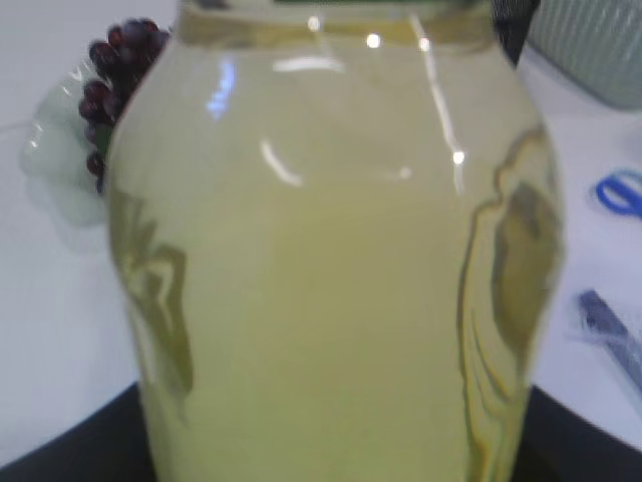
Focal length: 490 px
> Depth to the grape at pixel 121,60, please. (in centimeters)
37.8 cm
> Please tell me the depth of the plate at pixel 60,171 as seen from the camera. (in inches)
14.4 in
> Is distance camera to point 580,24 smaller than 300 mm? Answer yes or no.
no
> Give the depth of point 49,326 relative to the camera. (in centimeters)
32.8 cm
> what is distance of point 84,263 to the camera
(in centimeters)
35.8 cm
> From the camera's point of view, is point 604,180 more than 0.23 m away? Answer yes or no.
yes
